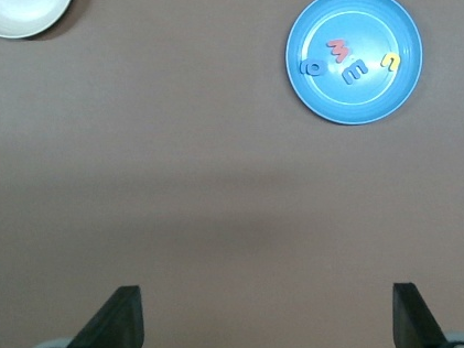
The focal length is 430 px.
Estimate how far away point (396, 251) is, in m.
0.65
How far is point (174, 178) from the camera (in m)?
0.66
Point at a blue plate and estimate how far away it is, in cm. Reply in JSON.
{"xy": [354, 44], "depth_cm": 63.4}
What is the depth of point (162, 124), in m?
0.66
